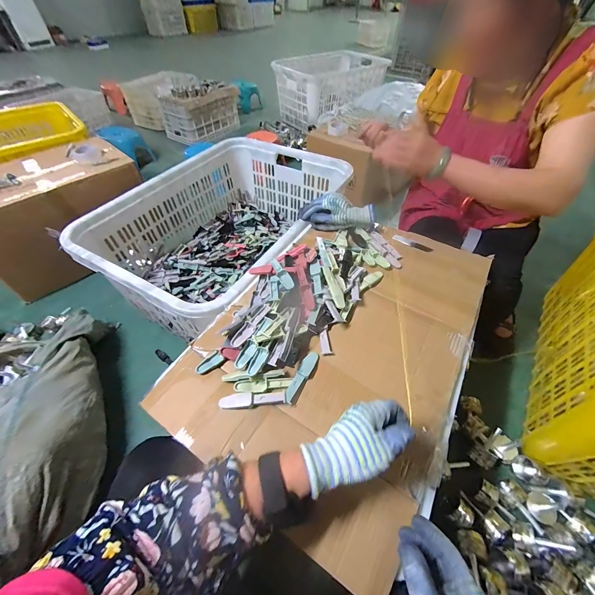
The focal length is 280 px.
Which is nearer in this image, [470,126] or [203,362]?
[203,362]

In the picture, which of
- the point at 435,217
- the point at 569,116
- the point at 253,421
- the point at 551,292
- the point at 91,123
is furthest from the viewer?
the point at 91,123

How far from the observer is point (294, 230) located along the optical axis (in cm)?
76.3

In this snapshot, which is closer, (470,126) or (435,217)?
(470,126)

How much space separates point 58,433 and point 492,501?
3.380 feet

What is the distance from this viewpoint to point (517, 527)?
0.644 m

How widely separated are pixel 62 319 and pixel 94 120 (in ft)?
5.887

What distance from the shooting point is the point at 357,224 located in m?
0.729

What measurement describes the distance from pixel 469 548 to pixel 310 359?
0.586 metres

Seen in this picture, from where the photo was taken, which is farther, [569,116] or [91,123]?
[91,123]

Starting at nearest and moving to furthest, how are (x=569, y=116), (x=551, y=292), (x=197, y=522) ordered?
(x=197, y=522) < (x=569, y=116) < (x=551, y=292)

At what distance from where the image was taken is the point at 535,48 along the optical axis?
57.5cm

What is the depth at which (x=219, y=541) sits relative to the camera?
9.96 inches

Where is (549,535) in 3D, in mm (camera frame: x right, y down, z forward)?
(578, 548, 638)

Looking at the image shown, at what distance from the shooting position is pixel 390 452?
28.5 cm

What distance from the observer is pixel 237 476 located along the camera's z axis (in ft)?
0.896

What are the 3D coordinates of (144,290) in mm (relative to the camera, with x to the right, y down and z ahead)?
(-326, -16, 591)

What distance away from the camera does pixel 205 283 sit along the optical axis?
1.038m

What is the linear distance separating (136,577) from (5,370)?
101.3 cm

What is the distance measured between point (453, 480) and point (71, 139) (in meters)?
1.862

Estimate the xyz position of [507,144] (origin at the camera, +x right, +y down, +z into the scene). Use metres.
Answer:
(0.510, -0.373, 0.675)

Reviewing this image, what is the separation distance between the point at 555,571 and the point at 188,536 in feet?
2.695

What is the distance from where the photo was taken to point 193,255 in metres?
1.100
